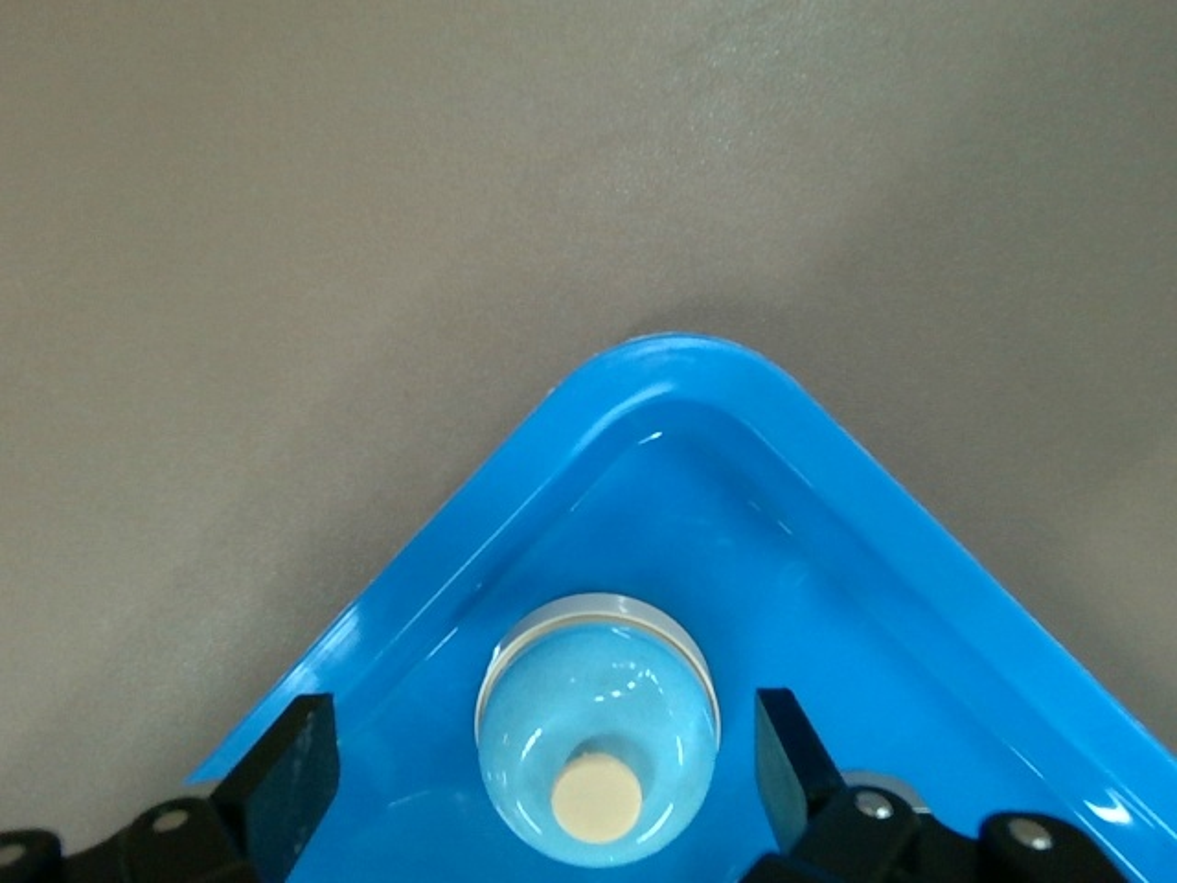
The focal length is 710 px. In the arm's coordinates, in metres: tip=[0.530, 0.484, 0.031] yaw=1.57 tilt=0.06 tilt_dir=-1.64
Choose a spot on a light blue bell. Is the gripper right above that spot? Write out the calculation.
Light blue bell: pixel (598, 738)
Going straight down, the gripper lands at: (545, 703)
Gap right in the image ≈ 0.012 m
Gap up in the image ≈ -0.005 m
Image right, in the arm's axes = (cos(yaw), sin(yaw)) = (cos(1.57), sin(1.57)) = (0.001, 1.000)
Image up, in the arm's axes = (-sin(yaw), cos(yaw)) = (-1.000, 0.001)
Move = gap right × image right + gap up × image up = 0.012 × (0.001, 1.000) + (-0.005) × (-1.000, 0.001) = (0.005, 0.012) m
Goal = tip + move = (0.530, 0.484) + (0.005, 0.012) = (0.535, 0.496) m
Distance to move = √(0.005² + 0.012²) = 0.013 m
Lined up (within 0.02 m)? 0.013 < 0.02, so yes
